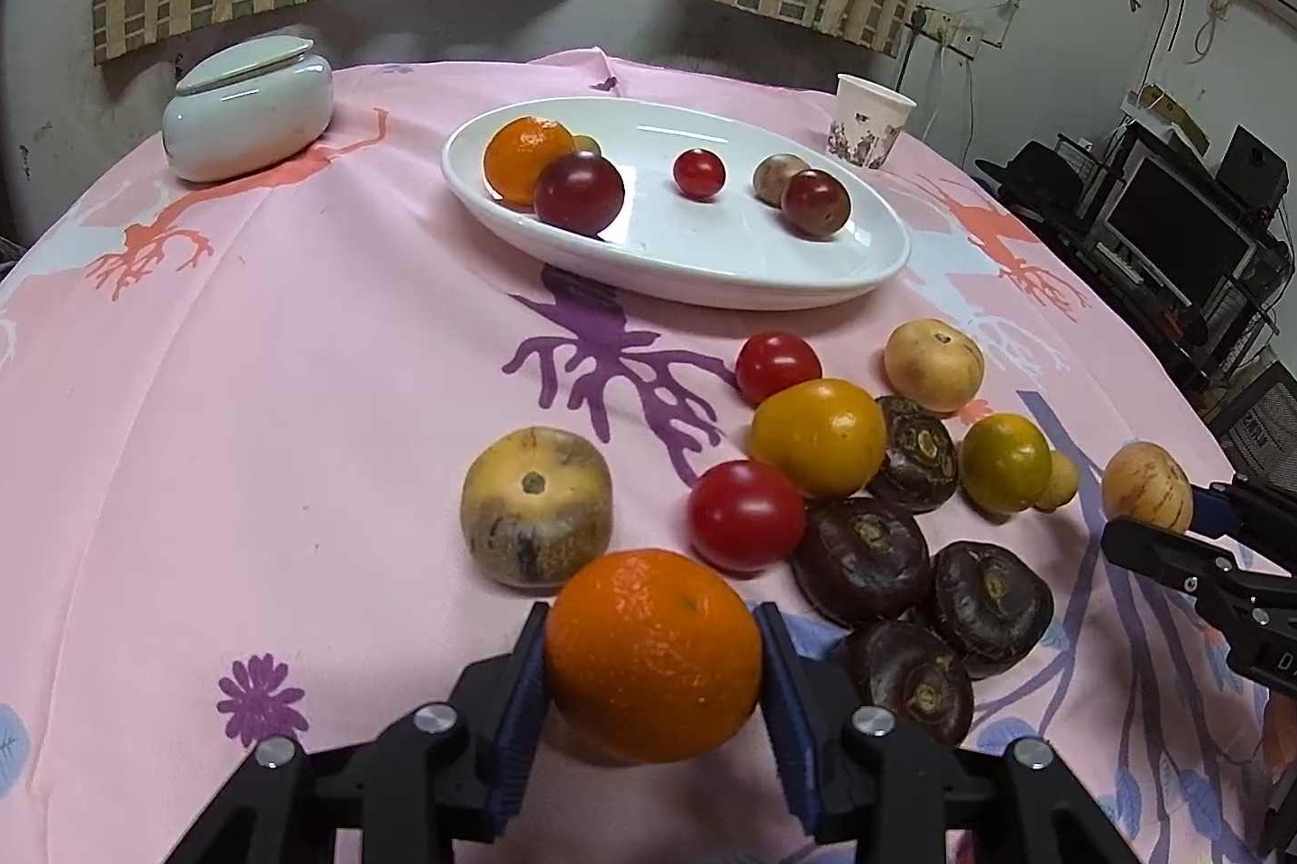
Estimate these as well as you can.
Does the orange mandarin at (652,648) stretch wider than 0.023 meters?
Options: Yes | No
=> Yes
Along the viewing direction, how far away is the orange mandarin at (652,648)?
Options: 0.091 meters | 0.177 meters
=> 0.091 meters
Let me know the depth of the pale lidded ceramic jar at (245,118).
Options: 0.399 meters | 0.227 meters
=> 0.227 meters
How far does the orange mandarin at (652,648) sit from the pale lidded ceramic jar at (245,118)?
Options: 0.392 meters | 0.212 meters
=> 0.392 meters
